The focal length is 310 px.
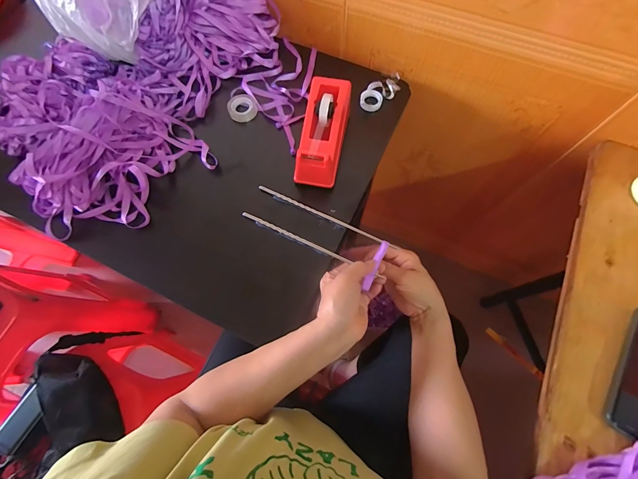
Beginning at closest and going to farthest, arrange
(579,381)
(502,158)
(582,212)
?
(579,381)
(582,212)
(502,158)

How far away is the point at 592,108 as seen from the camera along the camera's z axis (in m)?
0.484

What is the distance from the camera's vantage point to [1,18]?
0.637 metres

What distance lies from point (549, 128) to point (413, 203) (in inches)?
15.44

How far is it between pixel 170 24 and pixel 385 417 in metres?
0.776

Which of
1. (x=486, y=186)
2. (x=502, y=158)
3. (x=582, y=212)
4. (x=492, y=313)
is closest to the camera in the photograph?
(x=582, y=212)

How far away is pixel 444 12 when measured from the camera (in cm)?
45.4

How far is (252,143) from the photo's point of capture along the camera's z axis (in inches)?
20.04

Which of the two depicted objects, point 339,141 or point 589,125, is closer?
point 339,141

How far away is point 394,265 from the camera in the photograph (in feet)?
1.439

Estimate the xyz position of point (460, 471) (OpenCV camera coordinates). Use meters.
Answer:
(0.153, 0.250, 0.330)

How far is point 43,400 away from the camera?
23.41 inches

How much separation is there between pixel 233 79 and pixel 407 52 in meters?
0.313

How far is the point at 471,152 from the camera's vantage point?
0.684 meters

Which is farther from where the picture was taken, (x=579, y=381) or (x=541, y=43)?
(x=541, y=43)

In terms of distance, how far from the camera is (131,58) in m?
0.538

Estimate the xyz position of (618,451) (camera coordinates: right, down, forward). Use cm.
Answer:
(34.6, 24.5, 35.3)

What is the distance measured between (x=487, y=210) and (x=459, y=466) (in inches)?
26.61

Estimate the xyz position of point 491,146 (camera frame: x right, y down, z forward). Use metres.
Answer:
(0.365, -0.196, 0.648)

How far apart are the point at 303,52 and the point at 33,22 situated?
2.054ft

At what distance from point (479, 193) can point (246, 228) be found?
644mm

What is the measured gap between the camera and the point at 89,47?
0.536 meters

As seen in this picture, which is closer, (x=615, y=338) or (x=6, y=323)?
(x=615, y=338)
